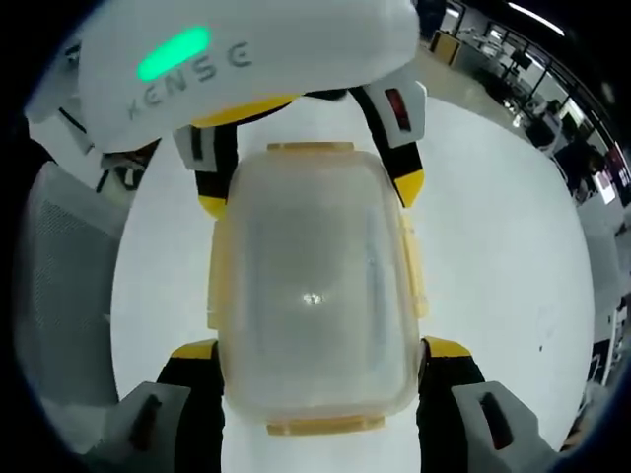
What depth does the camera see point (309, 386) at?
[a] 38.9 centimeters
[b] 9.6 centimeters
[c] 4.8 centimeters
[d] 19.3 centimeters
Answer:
[b]
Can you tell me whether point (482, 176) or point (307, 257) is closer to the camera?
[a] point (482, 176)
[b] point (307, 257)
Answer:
[b]
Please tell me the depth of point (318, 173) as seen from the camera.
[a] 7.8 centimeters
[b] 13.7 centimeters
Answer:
[b]
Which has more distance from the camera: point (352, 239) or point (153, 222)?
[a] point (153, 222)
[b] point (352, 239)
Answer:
[a]
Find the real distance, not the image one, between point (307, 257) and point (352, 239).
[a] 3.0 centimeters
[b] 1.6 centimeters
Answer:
[a]
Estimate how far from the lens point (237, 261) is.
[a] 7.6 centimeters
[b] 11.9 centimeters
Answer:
[b]
